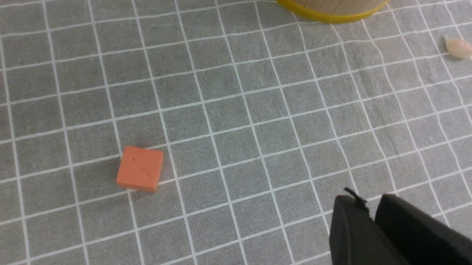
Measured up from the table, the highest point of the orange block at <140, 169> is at 1.4 inches.
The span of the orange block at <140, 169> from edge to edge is 1.5 inches.
